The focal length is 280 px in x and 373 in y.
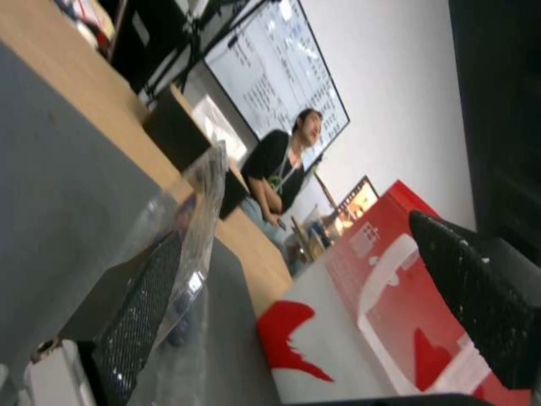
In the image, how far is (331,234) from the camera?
1.51 m

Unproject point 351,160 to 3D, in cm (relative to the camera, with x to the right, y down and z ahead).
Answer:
(94.0, -38.5, 317.6)

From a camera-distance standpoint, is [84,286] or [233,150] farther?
[233,150]

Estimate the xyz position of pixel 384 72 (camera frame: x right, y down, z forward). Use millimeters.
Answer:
(1203, -1054, 2879)

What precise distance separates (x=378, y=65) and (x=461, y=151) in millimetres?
1611

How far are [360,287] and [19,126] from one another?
397 millimetres

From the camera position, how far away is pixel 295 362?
0.38 m

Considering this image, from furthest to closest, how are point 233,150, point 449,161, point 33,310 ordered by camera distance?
point 449,161 → point 233,150 → point 33,310

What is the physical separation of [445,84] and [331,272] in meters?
3.49

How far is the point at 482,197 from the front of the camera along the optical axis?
391.8cm

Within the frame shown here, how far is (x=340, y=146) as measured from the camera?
121.22 inches

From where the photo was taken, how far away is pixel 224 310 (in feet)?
1.27

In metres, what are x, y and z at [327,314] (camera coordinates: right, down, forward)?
(0.079, 0.112, 0.375)

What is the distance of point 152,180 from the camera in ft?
1.38

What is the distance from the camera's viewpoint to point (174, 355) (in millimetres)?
262

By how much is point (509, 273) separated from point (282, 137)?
2.01 meters

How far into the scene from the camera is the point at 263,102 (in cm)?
261.9

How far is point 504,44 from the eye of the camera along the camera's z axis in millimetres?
3003

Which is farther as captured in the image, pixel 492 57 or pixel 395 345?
pixel 492 57

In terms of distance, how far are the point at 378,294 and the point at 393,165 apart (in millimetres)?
3340

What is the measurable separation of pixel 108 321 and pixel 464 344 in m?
0.32

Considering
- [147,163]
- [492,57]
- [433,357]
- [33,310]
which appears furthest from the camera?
[492,57]

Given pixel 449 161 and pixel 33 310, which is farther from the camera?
pixel 449 161
